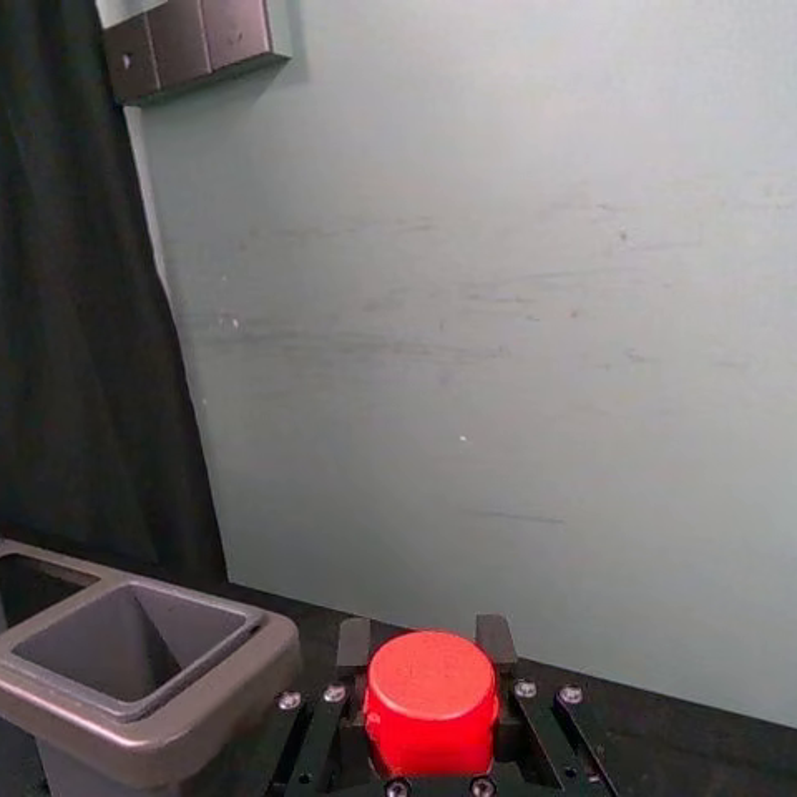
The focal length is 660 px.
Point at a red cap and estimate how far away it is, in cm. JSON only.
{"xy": [430, 689], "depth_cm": 12.4}
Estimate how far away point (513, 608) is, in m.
0.78
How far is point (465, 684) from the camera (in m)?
0.12
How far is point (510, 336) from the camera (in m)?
0.68
